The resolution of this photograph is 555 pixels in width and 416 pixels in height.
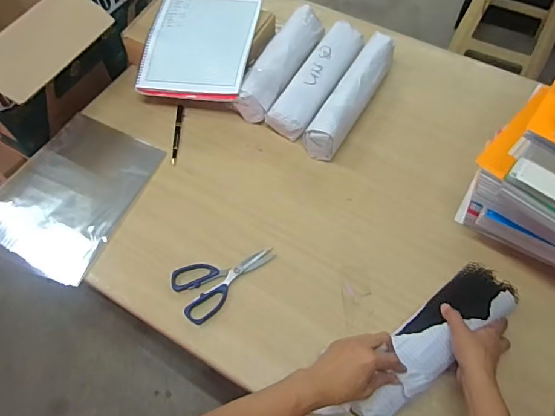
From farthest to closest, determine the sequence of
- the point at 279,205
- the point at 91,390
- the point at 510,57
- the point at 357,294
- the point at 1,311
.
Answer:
1. the point at 510,57
2. the point at 1,311
3. the point at 91,390
4. the point at 279,205
5. the point at 357,294

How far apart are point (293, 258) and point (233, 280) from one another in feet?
0.376

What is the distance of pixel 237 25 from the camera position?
39.11 inches

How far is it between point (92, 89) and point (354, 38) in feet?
2.196

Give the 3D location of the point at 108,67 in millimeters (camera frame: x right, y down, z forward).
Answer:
(-440, -366, 1122)

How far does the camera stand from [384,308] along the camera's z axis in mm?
728

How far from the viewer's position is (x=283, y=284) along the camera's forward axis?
758 mm

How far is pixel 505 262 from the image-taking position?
2.496 ft

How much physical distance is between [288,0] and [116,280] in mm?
848

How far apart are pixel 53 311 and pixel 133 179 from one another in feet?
3.866

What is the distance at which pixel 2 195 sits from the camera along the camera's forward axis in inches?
34.74

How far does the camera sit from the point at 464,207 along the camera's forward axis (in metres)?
0.810

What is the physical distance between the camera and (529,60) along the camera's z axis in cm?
231.8

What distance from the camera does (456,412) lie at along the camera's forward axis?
64.2 centimetres

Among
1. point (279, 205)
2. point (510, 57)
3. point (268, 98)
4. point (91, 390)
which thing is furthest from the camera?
point (510, 57)

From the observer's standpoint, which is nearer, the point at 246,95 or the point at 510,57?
the point at 246,95

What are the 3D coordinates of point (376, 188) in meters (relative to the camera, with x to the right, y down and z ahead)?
(0.198, -0.038, 0.854)

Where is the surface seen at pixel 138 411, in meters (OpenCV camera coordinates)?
(-0.524, 0.765, 1.608)

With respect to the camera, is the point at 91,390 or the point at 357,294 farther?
the point at 91,390

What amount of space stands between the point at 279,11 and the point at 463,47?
1811 mm

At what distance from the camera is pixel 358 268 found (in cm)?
77.0

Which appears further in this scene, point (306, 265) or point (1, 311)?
point (1, 311)

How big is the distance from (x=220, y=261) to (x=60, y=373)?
1282 millimetres
